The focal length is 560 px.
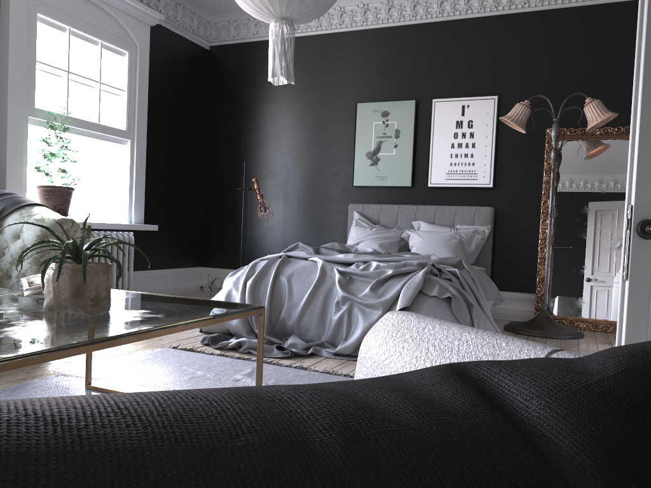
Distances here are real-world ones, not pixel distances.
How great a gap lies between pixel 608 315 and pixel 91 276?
17.9 feet

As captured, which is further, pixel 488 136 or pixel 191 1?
pixel 191 1

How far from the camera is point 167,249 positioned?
7.55 meters

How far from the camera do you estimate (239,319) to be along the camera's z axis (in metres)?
4.44

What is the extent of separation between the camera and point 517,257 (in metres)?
6.49

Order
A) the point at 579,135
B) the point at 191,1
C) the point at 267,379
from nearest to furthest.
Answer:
the point at 267,379
the point at 579,135
the point at 191,1

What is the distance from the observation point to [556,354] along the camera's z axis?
2.00 ft

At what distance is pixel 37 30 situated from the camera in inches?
216

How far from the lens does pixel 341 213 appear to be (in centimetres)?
736

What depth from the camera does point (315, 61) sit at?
7.47m

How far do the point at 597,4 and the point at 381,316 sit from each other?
14.8ft

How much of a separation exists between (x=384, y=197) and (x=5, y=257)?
4419 mm

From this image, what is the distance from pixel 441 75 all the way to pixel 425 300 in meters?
3.73

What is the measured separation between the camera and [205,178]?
8.20m

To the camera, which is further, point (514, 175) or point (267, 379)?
point (514, 175)

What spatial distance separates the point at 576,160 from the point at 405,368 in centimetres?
611

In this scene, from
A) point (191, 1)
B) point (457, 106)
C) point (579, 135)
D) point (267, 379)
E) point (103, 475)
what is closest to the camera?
point (103, 475)

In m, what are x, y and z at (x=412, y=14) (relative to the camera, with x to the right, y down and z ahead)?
(1.07, -2.94, 6.87)

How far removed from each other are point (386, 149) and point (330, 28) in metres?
1.78

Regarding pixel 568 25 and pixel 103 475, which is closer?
pixel 103 475

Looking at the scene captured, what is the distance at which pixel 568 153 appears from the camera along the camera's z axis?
6.21 metres

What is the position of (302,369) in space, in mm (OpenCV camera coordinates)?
(-150, 758, 3741)

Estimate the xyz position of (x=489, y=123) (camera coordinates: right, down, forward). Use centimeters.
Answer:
(191, -153, 654)
